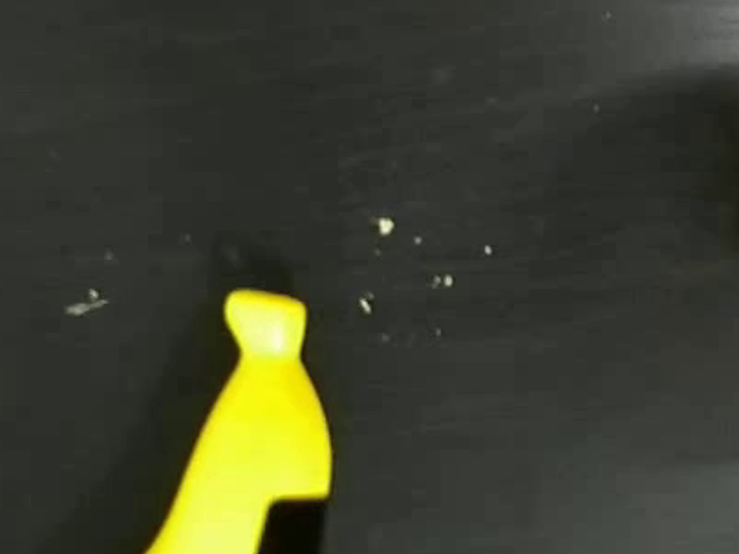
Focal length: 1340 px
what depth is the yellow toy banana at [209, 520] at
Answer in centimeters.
26.1
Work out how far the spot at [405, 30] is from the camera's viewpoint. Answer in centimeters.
26.9
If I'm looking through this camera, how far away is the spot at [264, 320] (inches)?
10.4
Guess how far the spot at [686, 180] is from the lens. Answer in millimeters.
269
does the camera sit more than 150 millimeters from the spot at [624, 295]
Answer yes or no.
yes
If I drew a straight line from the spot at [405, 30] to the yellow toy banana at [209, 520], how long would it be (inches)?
4.1
